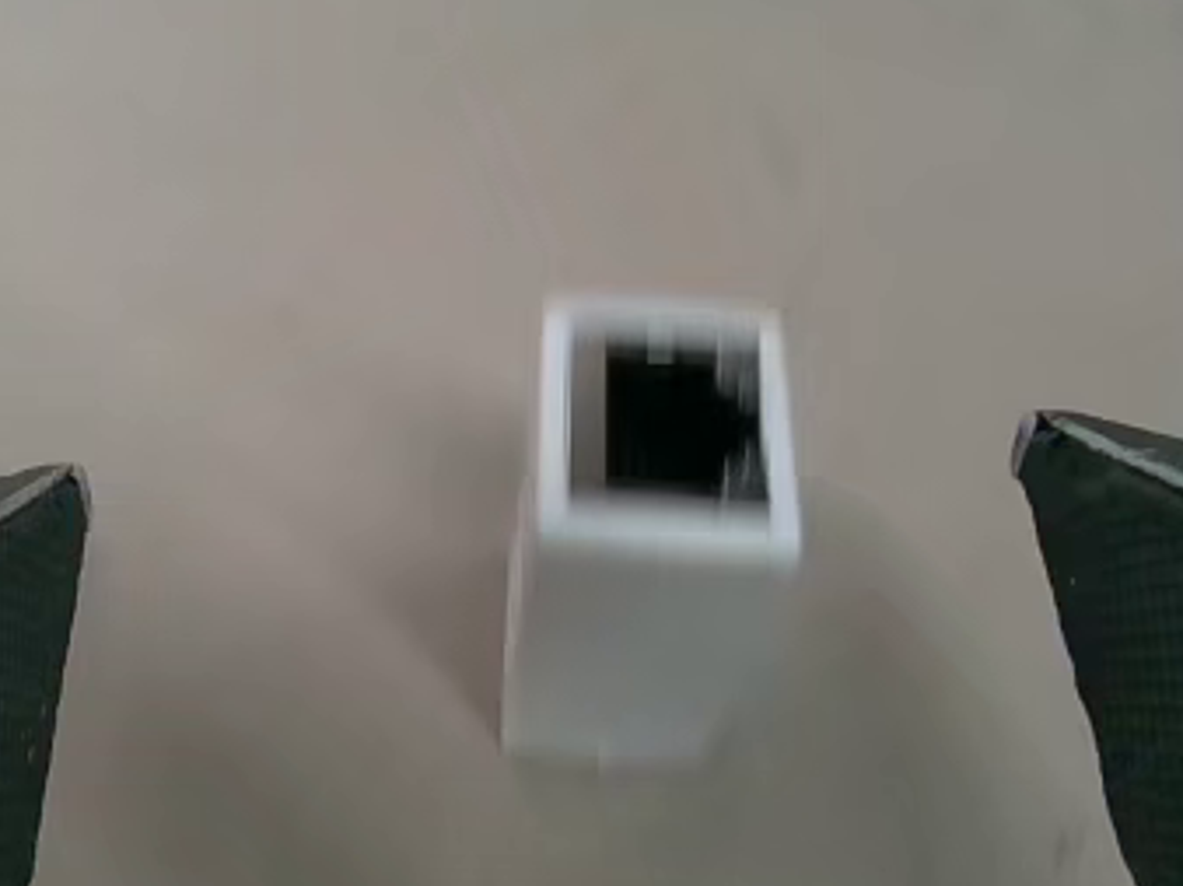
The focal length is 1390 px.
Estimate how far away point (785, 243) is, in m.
0.136
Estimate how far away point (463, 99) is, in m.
0.150
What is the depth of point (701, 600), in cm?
8.8
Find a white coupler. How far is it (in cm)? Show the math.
Position in the image: (656, 509)
Opposite edges: (518, 524), (798, 542)
Size in pixels = √((798 - 518)² + (542 - 524)²) = 281 px
Real size ≈ 1.7 cm
Depth = focal length · real size / size in pixels = 1390 · 1.7 / 281 = 8.4 cm
